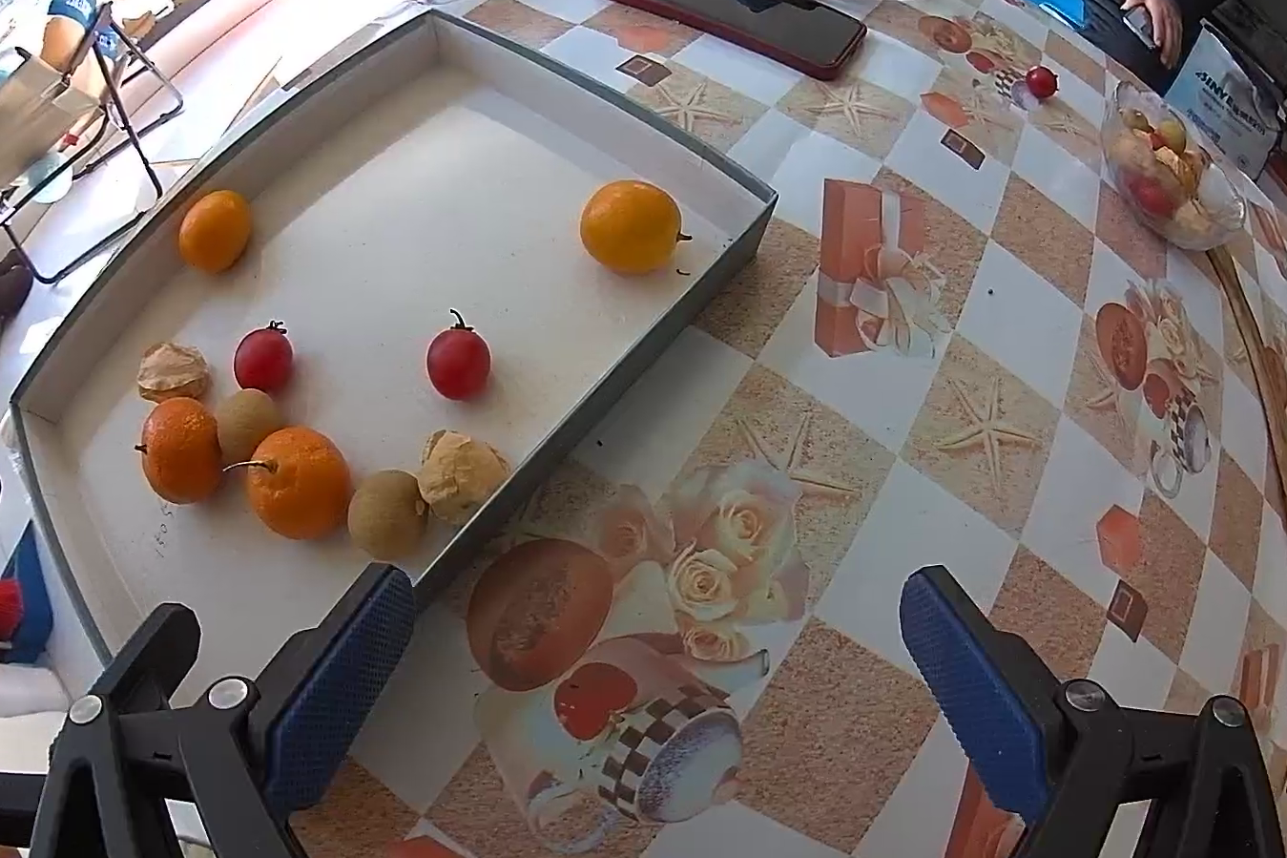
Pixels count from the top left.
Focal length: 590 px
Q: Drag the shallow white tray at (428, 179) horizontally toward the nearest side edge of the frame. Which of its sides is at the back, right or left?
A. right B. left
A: A
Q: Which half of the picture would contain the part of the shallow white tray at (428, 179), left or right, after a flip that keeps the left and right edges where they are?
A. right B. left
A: B
